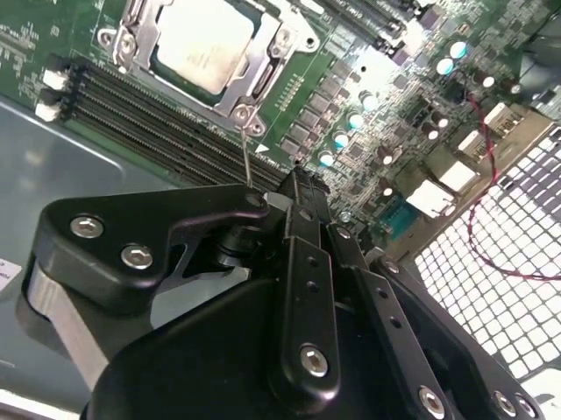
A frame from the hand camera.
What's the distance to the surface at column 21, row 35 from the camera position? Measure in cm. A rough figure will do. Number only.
19
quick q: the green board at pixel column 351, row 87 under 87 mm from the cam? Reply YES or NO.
NO
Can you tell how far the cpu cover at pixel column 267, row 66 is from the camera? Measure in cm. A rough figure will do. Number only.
18
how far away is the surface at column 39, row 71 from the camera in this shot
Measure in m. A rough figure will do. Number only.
0.20
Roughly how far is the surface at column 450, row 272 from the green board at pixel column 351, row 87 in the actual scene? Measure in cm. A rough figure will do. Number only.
11
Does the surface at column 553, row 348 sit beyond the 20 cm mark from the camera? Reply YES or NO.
NO
